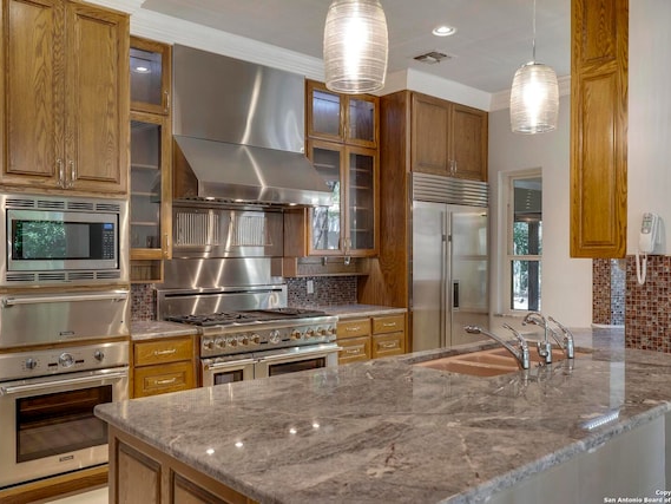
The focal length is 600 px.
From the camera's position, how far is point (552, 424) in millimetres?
1623

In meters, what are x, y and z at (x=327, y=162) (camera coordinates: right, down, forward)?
(-0.07, -0.75, 4.98)

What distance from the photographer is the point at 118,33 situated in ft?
11.4

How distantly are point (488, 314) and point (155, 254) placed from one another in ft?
11.0

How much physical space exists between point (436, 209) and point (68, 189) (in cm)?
312

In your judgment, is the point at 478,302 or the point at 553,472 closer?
the point at 553,472

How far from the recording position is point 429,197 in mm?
5242

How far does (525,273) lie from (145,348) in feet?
12.1

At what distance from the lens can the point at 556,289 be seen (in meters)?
5.39

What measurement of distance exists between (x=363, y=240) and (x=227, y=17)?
2.18 meters

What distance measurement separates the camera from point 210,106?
4.20 meters

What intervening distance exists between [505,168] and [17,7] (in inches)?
169

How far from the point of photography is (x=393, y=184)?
5230 millimetres

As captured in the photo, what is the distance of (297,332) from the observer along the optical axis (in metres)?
4.29

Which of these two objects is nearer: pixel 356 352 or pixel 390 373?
pixel 390 373

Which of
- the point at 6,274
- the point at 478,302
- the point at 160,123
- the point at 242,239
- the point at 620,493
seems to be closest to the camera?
the point at 620,493

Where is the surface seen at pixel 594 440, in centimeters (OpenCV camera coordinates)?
(66, 48, 153)

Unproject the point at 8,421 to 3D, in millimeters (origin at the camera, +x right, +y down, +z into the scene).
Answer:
(-1680, 873, 3049)

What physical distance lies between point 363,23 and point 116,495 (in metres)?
1.71

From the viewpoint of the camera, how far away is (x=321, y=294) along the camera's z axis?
5.28 meters

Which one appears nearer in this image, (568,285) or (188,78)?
(188,78)

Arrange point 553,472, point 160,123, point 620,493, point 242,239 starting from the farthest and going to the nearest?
point 242,239 → point 160,123 → point 620,493 → point 553,472

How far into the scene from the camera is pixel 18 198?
3065 millimetres
